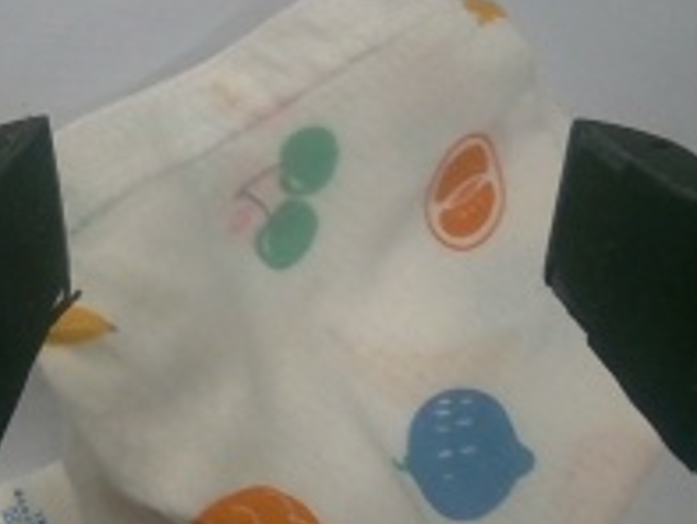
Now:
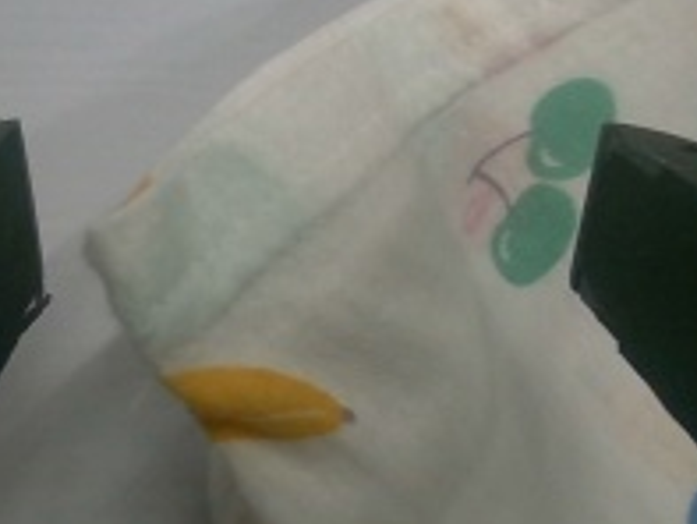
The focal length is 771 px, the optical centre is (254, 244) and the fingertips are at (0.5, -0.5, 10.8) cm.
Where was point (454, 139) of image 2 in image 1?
[222, 171]
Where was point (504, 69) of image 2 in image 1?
[258, 123]
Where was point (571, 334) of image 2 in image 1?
[321, 304]
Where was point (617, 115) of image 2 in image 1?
[340, 150]
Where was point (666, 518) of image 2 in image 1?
[390, 429]
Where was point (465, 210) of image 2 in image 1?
[232, 218]
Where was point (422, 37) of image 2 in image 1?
[197, 104]
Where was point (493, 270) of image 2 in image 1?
[256, 258]
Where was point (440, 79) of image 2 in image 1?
[210, 131]
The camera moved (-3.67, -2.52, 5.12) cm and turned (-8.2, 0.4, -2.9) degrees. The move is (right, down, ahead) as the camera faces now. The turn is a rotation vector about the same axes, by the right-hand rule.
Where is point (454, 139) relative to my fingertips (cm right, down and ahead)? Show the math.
In image 1: (222, 171)
Lens distortion: small
Without the rotation = (222, 171) rotated by (8.2, -0.4, 2.9) degrees = (222, 56)
Shift in x = 222 - 454 = -232 px
Pixels from centre = 222 - 254 = -32 px
Depth = (focal length × move right - pixels from centre × move ahead) / shift = (771 × (-3.67) - (-32) × 5.12) / (-232) = (-2829.57 - (-163.84)) / (-232) = -2665.73 / (-232) = 11.5 cm
Right of the camera = (x - centre x) × depth / focal length = (454 - 254) × 11.5 / 771 = 3.0 cm
Down from the camera = (y - centre y) × depth / focal length = (139 - 244) × 11.5 / 771 = -1.6 cm
Offset = (right, down, depth) - fingertips = (3.0, -1.6, 11.5) - (0.5, -0.5, 10.8) = (2.5, -1.1, 0.7) cm
If I closed now, would that point be between the fingertips? maybe
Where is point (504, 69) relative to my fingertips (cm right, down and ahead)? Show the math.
In image 1: (258, 123)
Lens distortion: small
Without the rotation = (258, 123) rotated by (8.2, -0.4, 2.9) degrees = (262, 7)
Shift in x = 262 - 504 = -242 px
Pixels from centre = 262 - 254 = 8 px
Depth = (focal length × move right - pixels from centre × move ahead) / shift = (771 × (-3.67) - 8 × 5.12) / (-242) = (-2829.57 - 40.96) / (-242) = -2870.53 / (-242) = 11.9 cm
Right of the camera = (x - centre x) × depth / focal length = (504 - 254) × 11.9 / 771 = 3.9 cm
Down from the camera = (y - centre y) × depth / focal length = (69 - 244) × 11.9 / 771 = -2.7 cm
Offset = (right, down, depth) - fingertips = (3.9, -2.7, 11.9) - (0.5, -0.5, 10.8) = (3.4, -2.2, 1.1) cm
If I closed now, would that point be between the fingertips? no
